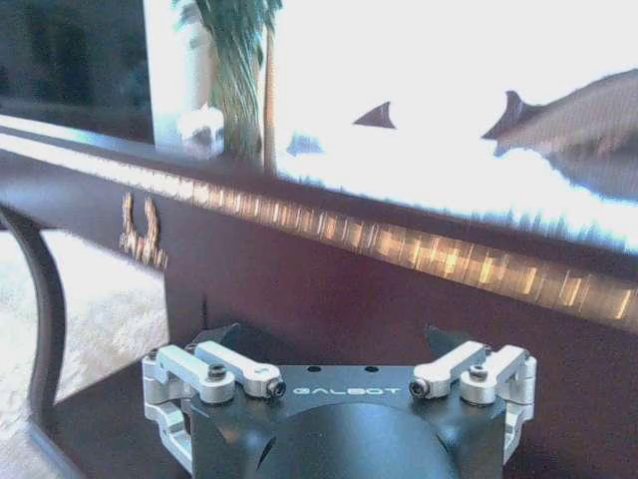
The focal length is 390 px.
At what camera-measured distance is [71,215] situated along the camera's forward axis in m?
0.563

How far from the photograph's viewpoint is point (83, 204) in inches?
21.00

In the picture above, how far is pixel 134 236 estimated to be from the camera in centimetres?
47.9
